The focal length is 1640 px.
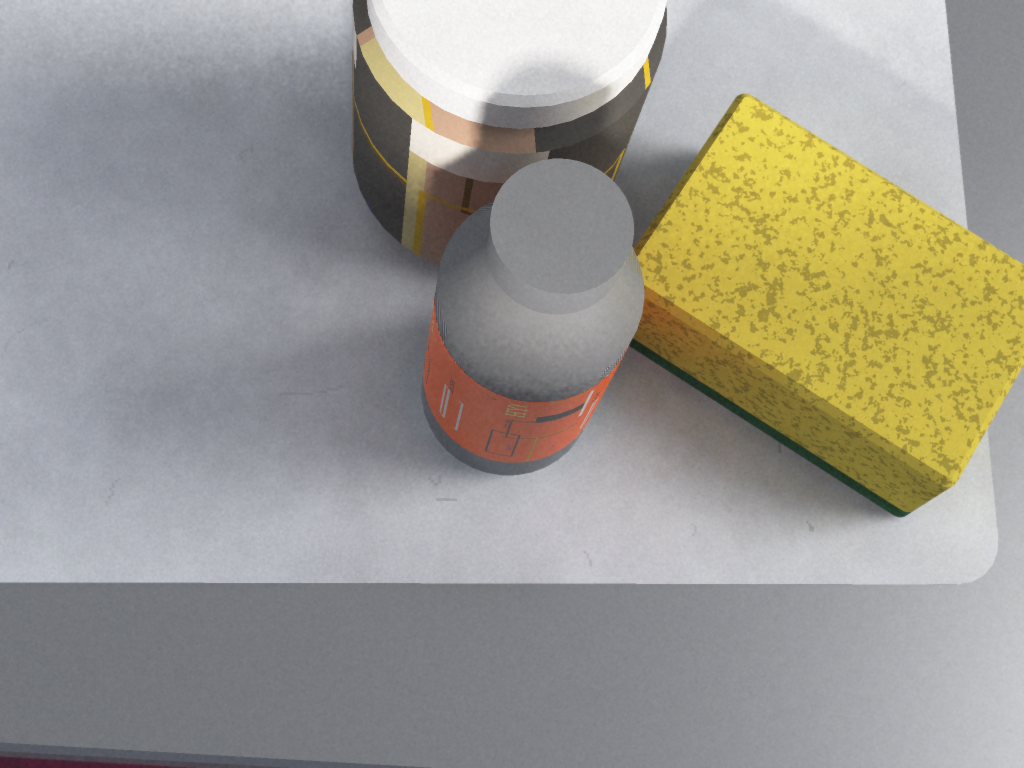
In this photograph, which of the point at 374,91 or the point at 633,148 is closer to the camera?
the point at 374,91

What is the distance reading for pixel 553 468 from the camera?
0.452 m

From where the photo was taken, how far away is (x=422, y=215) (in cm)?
43.1

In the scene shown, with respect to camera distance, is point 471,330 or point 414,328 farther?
point 414,328

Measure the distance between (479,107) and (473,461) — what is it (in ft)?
0.365

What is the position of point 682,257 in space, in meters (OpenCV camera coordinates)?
(0.045, -0.033, 0.429)

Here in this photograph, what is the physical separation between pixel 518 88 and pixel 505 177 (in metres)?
0.035

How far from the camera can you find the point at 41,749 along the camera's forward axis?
1.376 ft

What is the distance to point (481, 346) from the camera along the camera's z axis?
0.364m

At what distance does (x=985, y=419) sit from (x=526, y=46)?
157 millimetres

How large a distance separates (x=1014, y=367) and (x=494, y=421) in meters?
0.139

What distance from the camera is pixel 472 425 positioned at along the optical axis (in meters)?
0.412

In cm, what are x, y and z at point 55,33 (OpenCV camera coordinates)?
(-13.2, -10.1, 47.4)

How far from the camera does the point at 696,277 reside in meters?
0.428

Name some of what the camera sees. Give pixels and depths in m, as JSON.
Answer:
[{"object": "bottle", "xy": [531, 317], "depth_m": 0.351}]

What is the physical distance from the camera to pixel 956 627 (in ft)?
1.477

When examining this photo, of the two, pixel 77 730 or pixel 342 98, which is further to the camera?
pixel 342 98

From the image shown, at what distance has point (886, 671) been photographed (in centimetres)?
44.5
